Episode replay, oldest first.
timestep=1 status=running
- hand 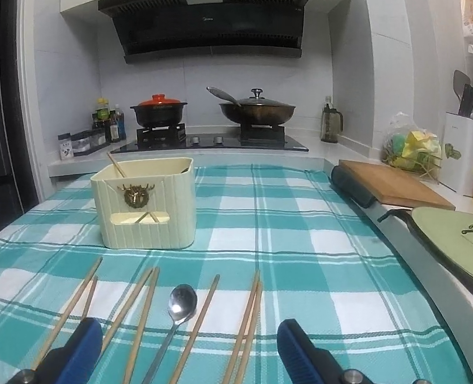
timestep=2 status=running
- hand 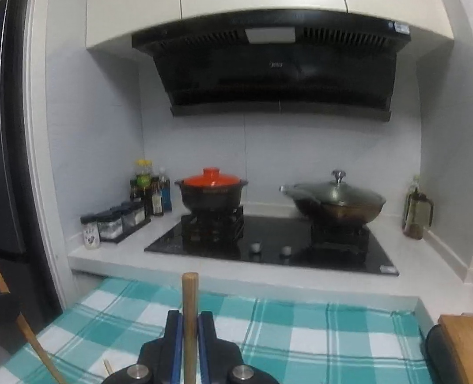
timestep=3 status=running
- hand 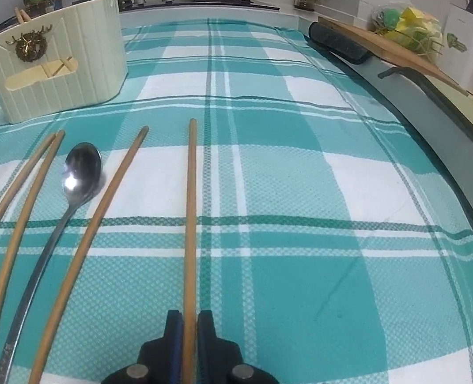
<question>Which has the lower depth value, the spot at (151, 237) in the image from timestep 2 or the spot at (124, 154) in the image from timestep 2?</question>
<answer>the spot at (151, 237) in the image from timestep 2</answer>
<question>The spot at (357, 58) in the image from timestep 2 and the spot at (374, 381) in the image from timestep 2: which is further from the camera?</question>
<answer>the spot at (357, 58) in the image from timestep 2</answer>
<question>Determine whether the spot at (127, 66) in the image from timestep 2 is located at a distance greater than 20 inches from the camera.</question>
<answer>yes</answer>
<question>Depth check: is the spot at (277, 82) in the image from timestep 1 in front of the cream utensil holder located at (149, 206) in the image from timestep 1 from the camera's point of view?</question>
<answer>no</answer>
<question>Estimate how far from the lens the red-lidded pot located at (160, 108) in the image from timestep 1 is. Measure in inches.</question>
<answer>41.7 inches</answer>
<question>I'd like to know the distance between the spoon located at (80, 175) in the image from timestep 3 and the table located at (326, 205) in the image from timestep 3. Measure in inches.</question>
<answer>6.6 inches</answer>
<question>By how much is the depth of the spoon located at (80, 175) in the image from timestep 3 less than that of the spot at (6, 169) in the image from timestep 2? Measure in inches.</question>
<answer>19.5 inches</answer>
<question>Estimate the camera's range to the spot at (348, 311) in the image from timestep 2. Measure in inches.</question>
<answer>21.7 inches</answer>
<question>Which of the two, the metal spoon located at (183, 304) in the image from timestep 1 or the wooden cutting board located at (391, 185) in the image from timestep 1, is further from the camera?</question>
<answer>the wooden cutting board</answer>
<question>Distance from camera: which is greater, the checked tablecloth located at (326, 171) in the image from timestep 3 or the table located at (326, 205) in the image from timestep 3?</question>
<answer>the checked tablecloth</answer>
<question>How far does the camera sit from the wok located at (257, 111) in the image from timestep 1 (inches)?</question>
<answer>39.9 inches</answer>
